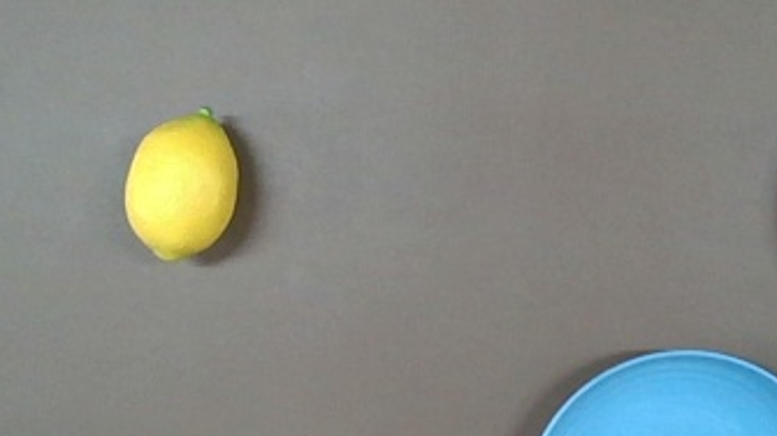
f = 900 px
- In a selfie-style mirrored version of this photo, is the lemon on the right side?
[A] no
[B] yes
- [B] yes
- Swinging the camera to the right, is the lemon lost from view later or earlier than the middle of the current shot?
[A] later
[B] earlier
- [B] earlier
